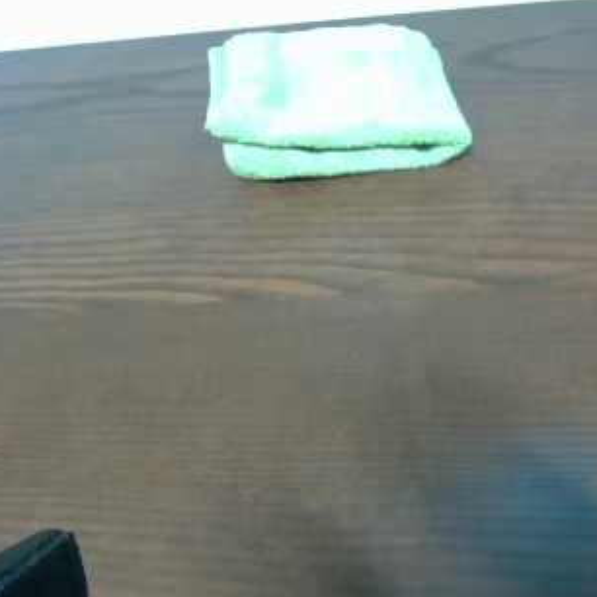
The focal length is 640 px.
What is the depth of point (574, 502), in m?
0.230
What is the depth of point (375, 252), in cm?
33.4
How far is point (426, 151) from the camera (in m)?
0.379
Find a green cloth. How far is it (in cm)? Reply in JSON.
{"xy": [330, 106], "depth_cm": 37.6}
